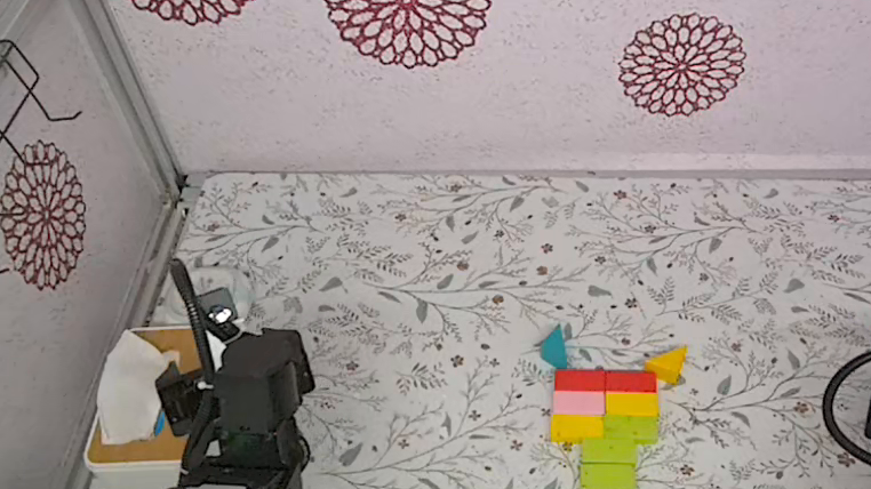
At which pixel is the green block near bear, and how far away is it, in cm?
(642, 429), 96.5 cm
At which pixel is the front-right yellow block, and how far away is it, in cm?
(565, 427), 99.0 cm
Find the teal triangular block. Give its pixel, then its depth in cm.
(553, 347), 103.8 cm
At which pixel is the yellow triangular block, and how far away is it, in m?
(669, 366), 1.021 m
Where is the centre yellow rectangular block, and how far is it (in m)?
(639, 400), 0.995 m
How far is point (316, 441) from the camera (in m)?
0.97
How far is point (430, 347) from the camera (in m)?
1.06
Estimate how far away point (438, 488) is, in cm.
93.7
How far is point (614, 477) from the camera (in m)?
0.94
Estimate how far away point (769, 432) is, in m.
0.98
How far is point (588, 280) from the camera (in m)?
1.12
